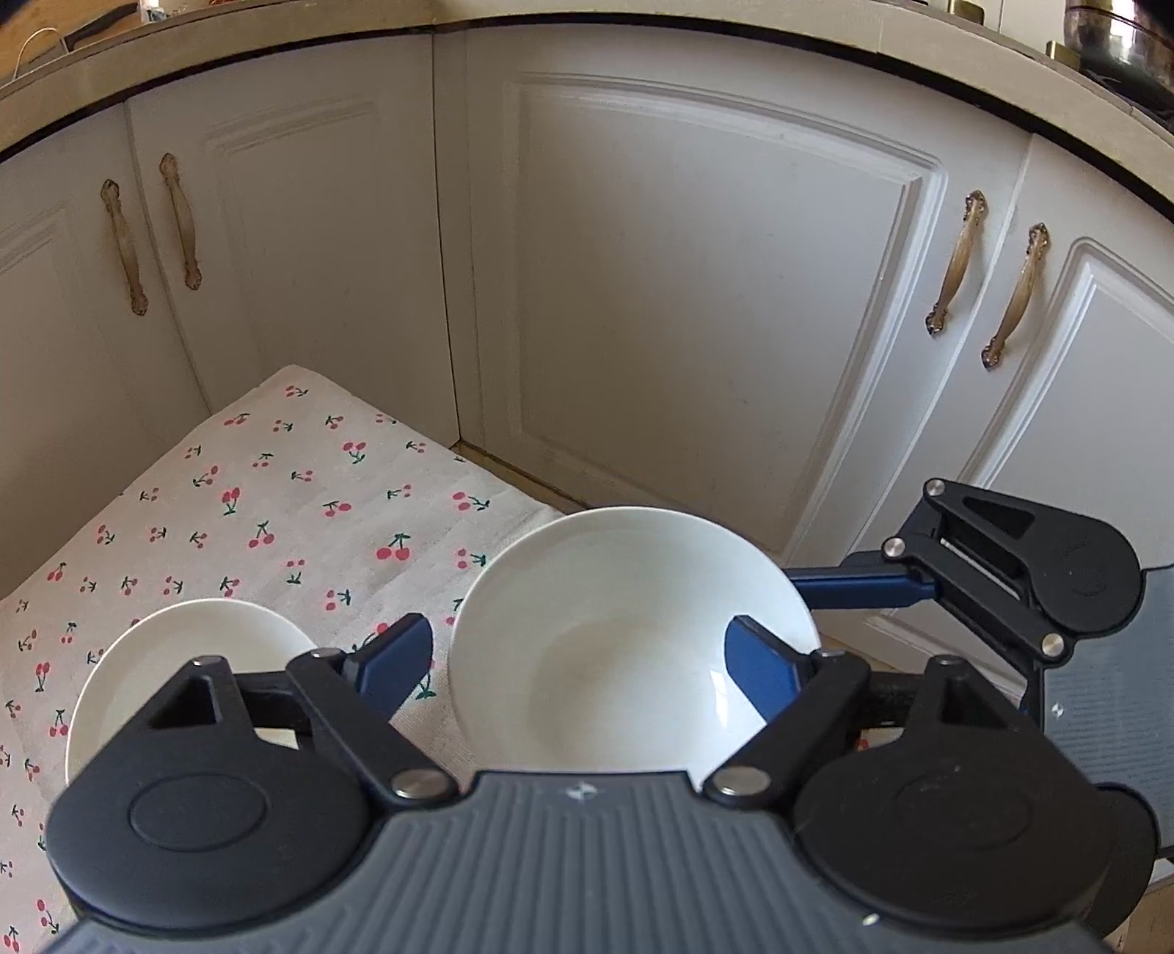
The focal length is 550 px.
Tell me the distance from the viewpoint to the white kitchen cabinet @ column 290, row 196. approx. 46.0 cm
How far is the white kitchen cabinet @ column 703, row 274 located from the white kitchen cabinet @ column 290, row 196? approx. 44.9 cm
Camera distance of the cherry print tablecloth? approx. 25.0 cm
